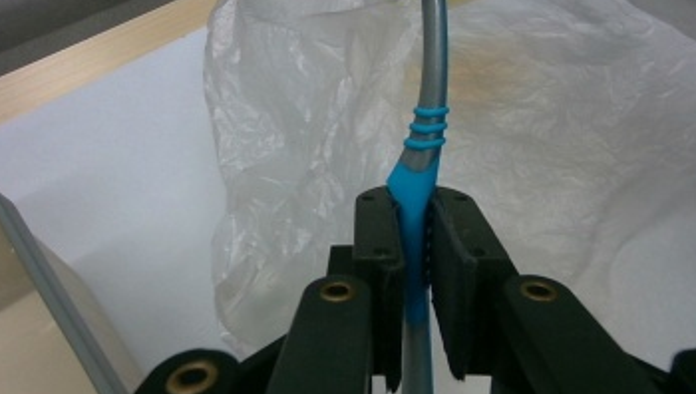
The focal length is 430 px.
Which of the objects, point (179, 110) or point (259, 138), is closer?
point (259, 138)

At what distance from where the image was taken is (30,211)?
312 millimetres

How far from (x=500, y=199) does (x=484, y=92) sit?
106 mm

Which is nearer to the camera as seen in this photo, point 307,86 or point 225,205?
point 307,86

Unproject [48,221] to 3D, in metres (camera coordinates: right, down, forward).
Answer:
(-0.204, 0.017, 0.307)

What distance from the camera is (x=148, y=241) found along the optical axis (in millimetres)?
294

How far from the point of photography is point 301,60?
23.1cm

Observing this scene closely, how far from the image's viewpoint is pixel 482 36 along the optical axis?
39.0cm

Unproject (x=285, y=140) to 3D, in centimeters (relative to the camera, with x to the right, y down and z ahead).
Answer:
(-3.4, -3.1, 23.9)

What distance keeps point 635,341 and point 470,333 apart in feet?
0.756

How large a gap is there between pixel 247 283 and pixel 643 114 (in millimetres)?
322

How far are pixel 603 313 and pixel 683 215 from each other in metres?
0.099

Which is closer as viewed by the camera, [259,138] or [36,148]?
[259,138]

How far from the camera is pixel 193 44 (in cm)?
41.1

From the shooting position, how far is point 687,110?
32.1cm

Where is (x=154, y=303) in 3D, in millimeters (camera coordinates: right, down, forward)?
(-117, 64, 269)

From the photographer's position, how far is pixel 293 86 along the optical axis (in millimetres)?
234

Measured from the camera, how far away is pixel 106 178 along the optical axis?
12.85 inches

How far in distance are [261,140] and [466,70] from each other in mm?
208

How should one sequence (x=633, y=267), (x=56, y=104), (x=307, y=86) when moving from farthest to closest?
(x=56, y=104), (x=633, y=267), (x=307, y=86)

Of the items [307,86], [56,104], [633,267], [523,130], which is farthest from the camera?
[56,104]

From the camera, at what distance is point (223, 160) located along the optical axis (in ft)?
0.828

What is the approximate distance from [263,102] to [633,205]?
253mm
